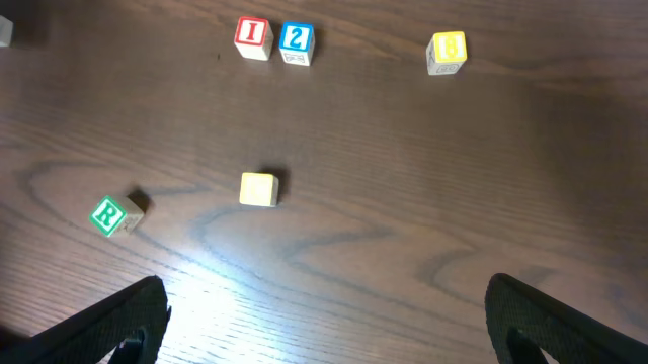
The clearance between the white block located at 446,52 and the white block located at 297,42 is 0.12 m.
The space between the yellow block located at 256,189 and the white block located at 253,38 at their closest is 0.13 m.
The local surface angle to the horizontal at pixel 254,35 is 2 degrees.
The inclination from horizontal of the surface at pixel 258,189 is 8 degrees.
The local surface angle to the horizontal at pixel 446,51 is 7 degrees.
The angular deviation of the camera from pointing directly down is 7 degrees.
